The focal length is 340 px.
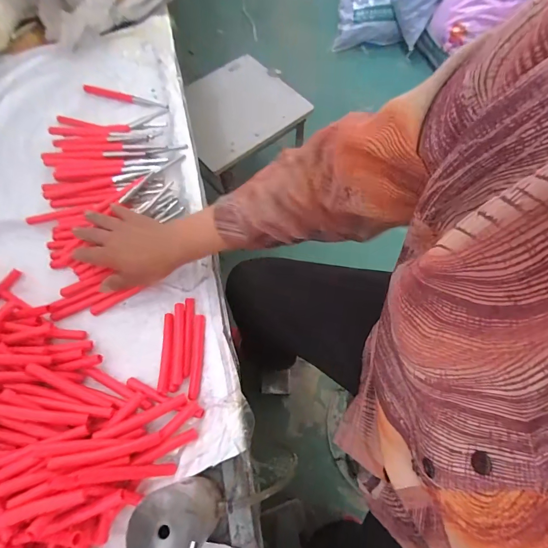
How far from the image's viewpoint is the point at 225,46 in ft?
5.099

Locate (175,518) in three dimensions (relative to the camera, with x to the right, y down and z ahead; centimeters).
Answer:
(-8.1, 20.1, 28.1)

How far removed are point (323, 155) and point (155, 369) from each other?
1.098 feet

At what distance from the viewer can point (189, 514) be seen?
278mm

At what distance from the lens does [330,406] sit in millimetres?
928

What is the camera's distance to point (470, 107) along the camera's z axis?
19.7 cm

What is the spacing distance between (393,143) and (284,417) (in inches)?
31.76

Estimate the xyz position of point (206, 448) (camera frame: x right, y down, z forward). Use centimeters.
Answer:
(-7.8, 20.1, 39.2)

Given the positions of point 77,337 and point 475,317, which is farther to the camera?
point 77,337

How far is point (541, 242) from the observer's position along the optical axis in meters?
0.171

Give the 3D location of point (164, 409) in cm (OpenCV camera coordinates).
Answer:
(-13.1, 16.2, 40.6)

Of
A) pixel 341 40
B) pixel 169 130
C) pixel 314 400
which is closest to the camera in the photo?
pixel 169 130

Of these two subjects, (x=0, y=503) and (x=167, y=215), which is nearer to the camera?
(x=0, y=503)

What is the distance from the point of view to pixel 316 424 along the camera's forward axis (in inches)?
35.61

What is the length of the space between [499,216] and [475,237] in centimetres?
1.8

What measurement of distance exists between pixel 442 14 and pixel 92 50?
114.0 centimetres

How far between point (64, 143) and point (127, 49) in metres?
0.267

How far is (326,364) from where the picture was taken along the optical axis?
0.501 m

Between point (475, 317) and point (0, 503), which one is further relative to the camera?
point (0, 503)

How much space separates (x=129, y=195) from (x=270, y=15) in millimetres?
1417

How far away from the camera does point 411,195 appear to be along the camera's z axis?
0.832 feet

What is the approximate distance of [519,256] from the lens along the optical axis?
0.181m

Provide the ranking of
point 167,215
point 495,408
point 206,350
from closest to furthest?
point 495,408, point 206,350, point 167,215
